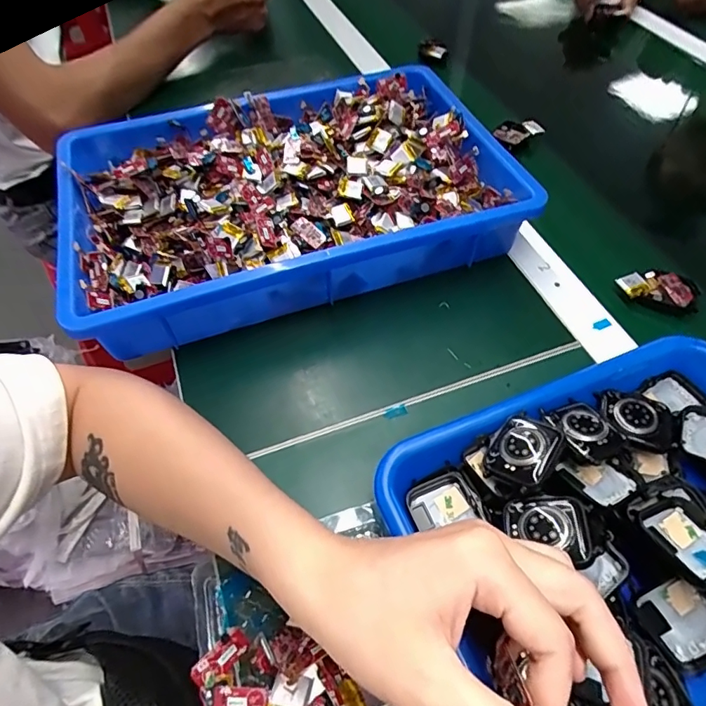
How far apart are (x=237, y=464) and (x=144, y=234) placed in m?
0.287

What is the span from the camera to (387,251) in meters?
0.363

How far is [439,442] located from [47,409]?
222 mm

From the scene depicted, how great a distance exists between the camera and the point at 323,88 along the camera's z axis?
19.71 inches

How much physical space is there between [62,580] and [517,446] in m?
0.788

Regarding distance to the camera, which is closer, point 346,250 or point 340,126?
point 346,250

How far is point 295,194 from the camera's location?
1.395 ft

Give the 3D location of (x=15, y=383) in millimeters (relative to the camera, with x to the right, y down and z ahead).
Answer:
(-186, 17, 271)

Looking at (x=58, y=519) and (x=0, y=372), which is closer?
(x=0, y=372)

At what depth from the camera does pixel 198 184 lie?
461 mm

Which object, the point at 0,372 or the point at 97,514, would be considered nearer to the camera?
the point at 0,372

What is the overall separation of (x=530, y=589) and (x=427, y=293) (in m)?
0.285

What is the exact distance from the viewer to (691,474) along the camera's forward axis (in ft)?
0.938

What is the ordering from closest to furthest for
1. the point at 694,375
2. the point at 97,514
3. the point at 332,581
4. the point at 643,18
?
the point at 332,581
the point at 694,375
the point at 643,18
the point at 97,514

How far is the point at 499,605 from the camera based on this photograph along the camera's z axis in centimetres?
17.8

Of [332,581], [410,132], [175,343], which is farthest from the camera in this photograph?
[410,132]

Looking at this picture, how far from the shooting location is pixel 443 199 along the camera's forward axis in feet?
1.330

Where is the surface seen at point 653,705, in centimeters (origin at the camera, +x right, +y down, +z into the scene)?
(13.7, 16.1, 22.3)

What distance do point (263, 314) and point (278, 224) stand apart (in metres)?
0.075

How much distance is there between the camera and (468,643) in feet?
0.735

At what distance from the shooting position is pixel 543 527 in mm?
247

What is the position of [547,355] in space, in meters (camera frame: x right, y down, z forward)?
(0.146, 0.002, 0.368)

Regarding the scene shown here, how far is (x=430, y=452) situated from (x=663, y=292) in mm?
260
